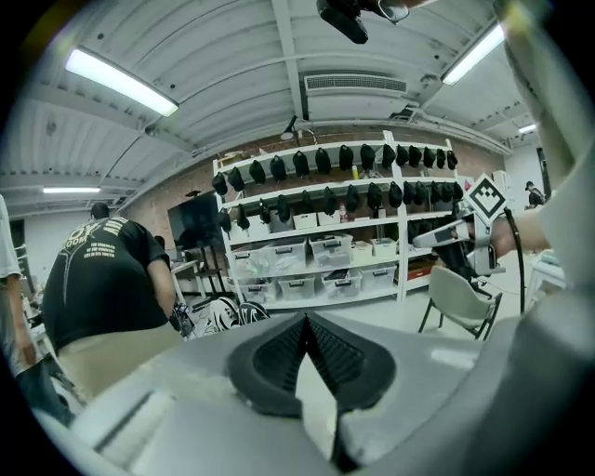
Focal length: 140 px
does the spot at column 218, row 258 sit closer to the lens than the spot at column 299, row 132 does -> no
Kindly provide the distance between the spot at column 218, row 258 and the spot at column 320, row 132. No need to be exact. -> Just about 256 cm.
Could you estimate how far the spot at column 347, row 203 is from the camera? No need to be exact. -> Looks like 129 cm.
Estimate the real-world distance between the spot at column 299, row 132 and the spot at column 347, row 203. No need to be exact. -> I get 102 cm.
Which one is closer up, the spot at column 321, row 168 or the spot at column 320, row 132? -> the spot at column 321, row 168
